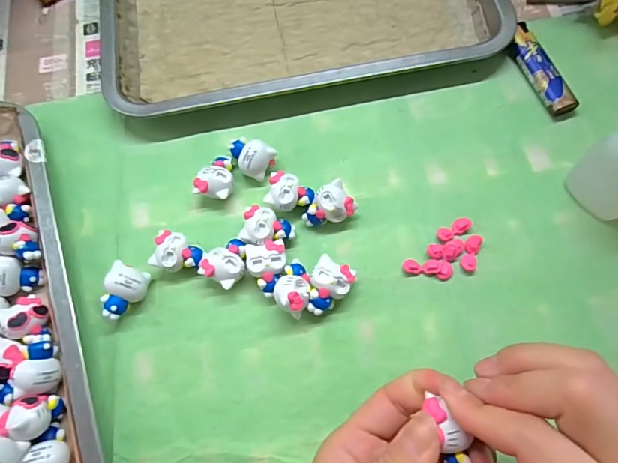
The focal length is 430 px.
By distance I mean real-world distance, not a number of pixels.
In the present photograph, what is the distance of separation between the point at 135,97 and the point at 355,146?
0.17 metres

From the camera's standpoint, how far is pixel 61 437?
0.824 ft

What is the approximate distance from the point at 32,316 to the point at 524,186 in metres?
0.33

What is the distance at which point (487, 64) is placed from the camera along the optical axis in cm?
32.9

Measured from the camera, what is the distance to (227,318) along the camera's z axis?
27.6 centimetres

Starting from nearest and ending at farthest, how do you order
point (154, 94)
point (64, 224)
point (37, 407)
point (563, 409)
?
point (563, 409)
point (37, 407)
point (64, 224)
point (154, 94)

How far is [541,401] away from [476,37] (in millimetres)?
289

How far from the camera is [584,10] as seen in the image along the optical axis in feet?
1.11

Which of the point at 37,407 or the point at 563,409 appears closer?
the point at 563,409

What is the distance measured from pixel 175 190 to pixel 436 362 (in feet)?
0.69

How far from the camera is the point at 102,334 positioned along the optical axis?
0.28 meters

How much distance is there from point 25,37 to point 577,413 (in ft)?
1.50

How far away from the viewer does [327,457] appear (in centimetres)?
19.0

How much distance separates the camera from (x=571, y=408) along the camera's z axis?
141 millimetres

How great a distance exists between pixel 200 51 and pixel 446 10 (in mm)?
201

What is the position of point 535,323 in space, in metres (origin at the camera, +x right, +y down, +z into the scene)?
(0.138, 0.056, 0.262)

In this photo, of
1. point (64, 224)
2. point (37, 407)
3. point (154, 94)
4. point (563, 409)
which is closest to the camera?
point (563, 409)

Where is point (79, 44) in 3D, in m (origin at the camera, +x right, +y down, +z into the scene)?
(-0.192, -0.157, 0.363)

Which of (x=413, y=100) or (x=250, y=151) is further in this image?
(x=413, y=100)

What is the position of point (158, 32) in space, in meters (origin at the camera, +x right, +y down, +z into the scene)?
(-0.125, -0.165, 0.358)

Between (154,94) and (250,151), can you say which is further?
(154,94)

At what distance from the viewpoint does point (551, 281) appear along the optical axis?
27.2 cm

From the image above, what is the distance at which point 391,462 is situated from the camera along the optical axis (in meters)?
0.17
